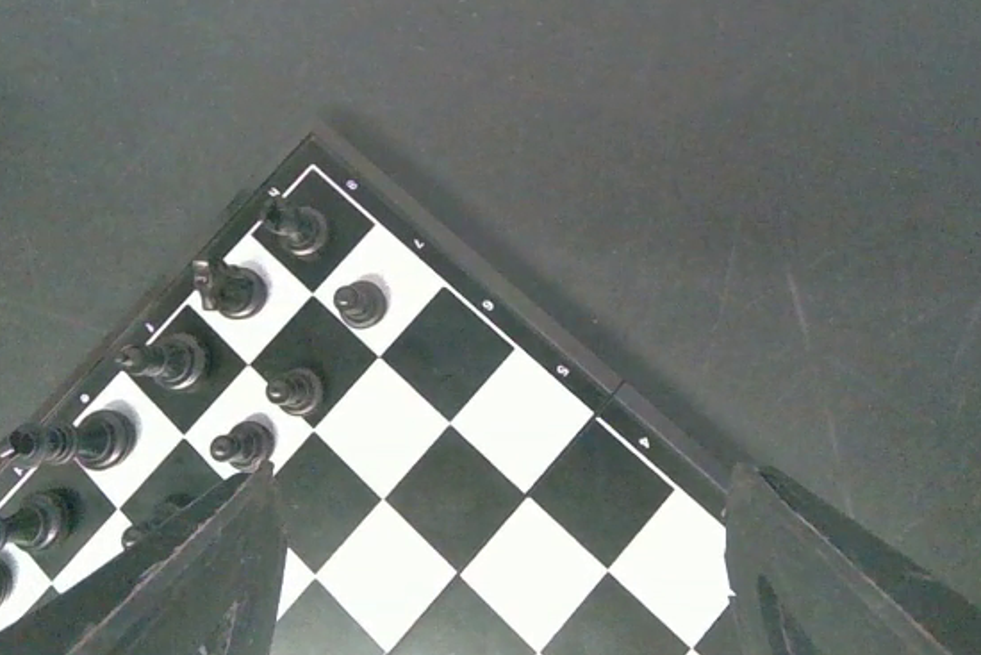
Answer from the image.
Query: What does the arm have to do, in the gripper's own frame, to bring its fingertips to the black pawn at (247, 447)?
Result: Left: 8 centimeters; down: 7 centimeters; forward: 10 centimeters.
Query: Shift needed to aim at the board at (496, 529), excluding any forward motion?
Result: Left: 0 centimeters; down: 9 centimeters.
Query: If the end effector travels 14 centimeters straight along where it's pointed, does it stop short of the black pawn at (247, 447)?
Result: No.
